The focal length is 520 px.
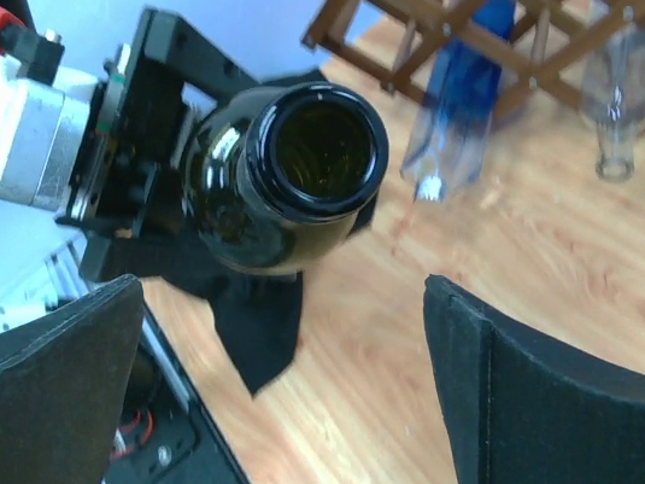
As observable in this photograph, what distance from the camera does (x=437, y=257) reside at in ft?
1.795

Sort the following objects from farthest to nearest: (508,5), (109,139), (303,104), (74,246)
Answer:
(74,246)
(508,5)
(109,139)
(303,104)

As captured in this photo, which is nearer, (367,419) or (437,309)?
(437,309)

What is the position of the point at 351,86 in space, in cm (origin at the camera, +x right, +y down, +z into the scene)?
(4.2, -22.6, 74.7)

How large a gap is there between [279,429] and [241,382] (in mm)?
68

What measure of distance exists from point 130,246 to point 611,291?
1.372ft

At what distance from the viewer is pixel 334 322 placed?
1.787ft

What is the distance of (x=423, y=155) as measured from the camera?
51.9cm

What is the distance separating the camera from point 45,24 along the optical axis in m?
0.590

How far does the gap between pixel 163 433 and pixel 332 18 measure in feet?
1.507

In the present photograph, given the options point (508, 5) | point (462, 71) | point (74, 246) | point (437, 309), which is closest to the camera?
point (437, 309)

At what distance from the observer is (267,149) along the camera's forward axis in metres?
0.101

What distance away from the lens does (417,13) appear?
19.69 inches

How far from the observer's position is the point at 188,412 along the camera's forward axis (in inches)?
21.37

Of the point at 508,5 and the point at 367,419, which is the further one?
the point at 508,5

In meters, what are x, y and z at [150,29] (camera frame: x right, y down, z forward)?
(-0.074, -0.091, 0.217)

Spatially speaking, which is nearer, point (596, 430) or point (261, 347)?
point (596, 430)

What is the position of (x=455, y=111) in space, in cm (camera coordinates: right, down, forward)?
(13.6, -13.4, 53.3)

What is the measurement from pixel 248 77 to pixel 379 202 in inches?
14.62

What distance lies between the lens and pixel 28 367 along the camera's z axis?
87 mm

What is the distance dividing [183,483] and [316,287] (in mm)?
234

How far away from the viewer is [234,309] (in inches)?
22.79

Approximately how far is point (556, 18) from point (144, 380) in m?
0.593
